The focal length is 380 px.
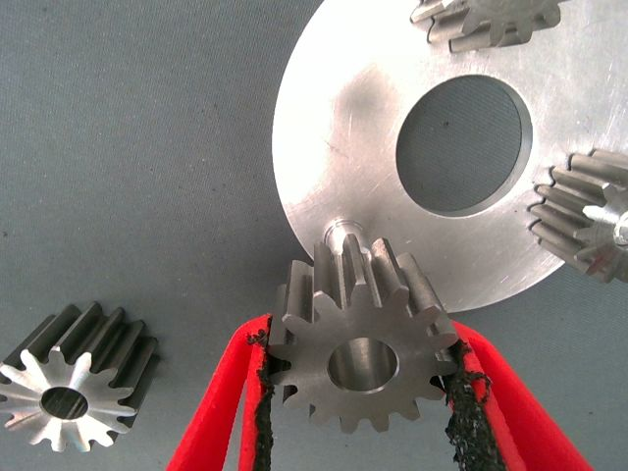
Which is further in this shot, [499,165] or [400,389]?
[499,165]

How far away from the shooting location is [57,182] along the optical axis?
138 mm

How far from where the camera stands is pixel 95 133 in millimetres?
133

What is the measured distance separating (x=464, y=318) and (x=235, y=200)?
0.115 meters

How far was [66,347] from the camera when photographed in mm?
134

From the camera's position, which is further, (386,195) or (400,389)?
(386,195)

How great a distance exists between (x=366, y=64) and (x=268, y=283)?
0.091m

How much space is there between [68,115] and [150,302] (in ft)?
0.252

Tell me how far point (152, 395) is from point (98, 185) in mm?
101

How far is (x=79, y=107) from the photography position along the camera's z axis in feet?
0.425

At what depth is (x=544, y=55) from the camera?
0.129 meters

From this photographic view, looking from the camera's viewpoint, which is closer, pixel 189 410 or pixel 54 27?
pixel 54 27

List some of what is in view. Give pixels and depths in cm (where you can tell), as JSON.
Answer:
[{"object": "smaller gear", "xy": [361, 345], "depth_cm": 9.2}, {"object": "short pin", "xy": [343, 231]}]

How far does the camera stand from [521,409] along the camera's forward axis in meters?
0.069

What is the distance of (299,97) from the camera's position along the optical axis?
0.128 metres

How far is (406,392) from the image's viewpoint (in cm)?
8.6

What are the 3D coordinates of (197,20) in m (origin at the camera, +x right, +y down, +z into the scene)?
(-0.040, -0.071, 0.123)

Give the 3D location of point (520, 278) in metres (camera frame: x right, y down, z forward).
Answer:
(0.084, 0.016, 0.161)
